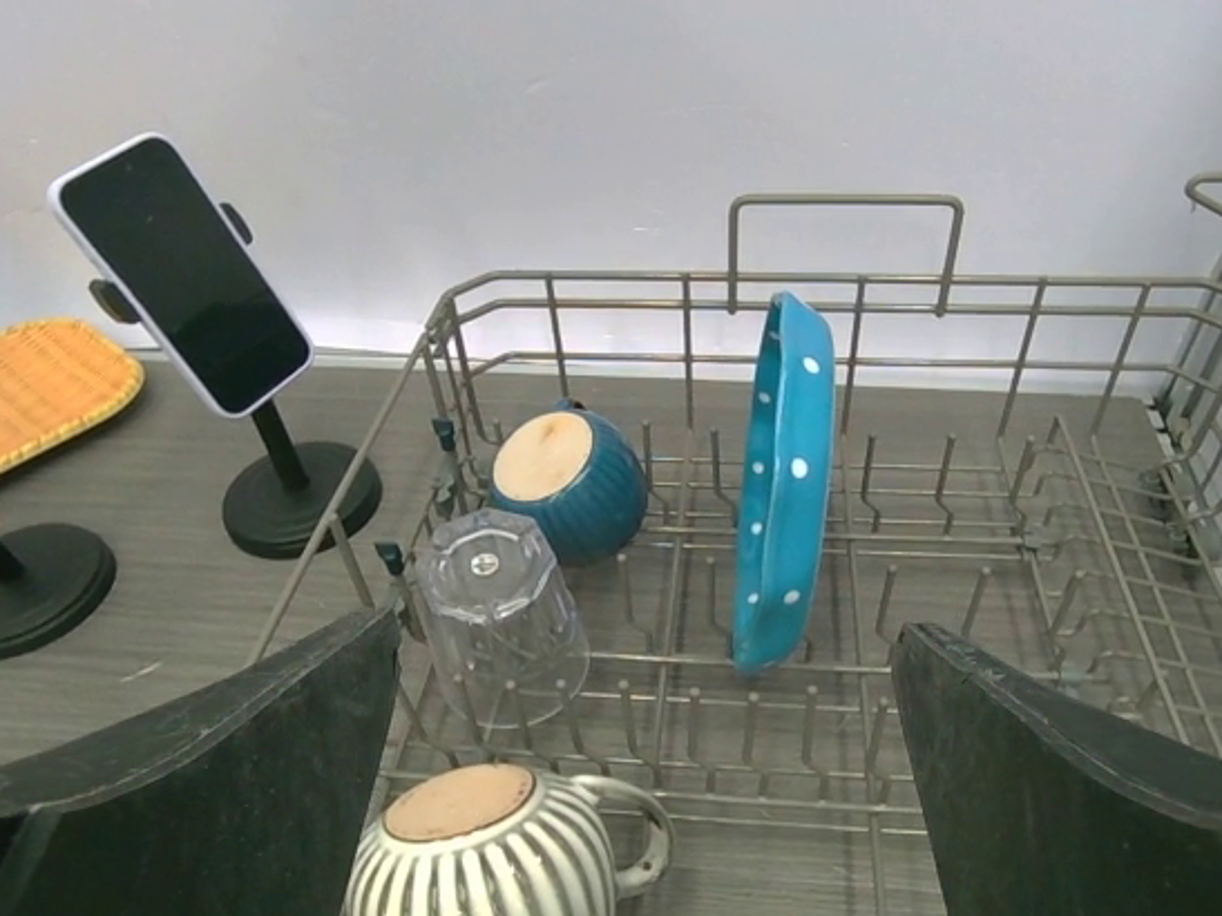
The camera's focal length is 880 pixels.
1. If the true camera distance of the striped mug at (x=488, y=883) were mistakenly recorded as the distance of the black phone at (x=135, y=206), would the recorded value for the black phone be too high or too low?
too low
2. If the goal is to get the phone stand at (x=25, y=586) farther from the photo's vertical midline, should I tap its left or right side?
right
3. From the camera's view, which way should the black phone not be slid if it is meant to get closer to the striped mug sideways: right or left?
left
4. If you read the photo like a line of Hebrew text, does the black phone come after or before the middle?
after
